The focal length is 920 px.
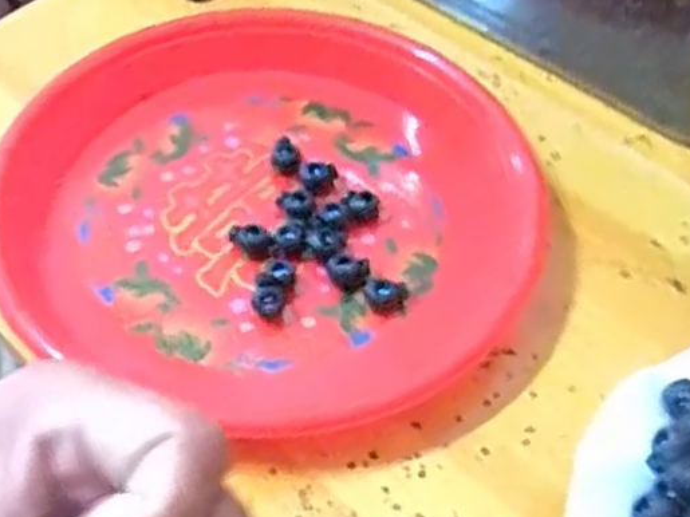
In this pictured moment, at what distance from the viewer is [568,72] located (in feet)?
1.73

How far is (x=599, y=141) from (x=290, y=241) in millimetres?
178

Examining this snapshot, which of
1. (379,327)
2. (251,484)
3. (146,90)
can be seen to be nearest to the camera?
(251,484)

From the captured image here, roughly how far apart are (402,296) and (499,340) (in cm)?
4.7

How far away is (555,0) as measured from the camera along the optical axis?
1.688ft

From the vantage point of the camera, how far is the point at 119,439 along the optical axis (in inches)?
7.65

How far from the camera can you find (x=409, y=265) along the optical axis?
439 mm

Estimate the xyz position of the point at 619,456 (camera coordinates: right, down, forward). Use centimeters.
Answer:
(10.5, 7.7, 36.7)

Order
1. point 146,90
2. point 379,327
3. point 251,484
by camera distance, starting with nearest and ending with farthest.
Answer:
point 251,484, point 379,327, point 146,90

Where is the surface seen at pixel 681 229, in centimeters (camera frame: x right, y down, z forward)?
(15.9, -1.2, 47.1)

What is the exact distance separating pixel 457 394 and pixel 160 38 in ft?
0.81

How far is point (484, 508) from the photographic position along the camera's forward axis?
14.55 inches

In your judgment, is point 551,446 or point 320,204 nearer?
point 551,446

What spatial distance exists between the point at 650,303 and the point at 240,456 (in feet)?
0.67

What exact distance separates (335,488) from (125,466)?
189 mm

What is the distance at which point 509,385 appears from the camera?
408 millimetres

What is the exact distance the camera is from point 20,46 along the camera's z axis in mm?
544

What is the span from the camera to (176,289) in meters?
0.42

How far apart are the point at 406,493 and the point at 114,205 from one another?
0.20 metres

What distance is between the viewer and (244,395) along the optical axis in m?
0.39

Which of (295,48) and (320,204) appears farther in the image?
(295,48)

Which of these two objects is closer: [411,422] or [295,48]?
[411,422]

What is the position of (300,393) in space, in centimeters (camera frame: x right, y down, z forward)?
(-1.9, 5.8, 39.4)
